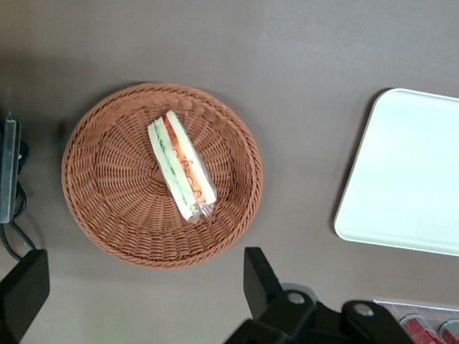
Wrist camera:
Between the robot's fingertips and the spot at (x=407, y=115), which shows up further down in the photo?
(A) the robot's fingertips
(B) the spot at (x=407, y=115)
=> A
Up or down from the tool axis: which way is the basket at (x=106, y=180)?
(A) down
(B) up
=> A
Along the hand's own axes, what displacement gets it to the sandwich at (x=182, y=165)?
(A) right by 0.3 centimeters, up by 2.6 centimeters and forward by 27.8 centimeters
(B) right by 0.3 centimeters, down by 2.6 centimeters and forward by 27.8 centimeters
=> B
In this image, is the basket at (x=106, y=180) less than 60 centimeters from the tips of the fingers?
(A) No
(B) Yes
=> B
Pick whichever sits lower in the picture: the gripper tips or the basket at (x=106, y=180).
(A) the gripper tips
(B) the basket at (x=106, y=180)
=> A
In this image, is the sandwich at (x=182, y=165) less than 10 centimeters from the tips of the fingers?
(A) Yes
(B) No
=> B
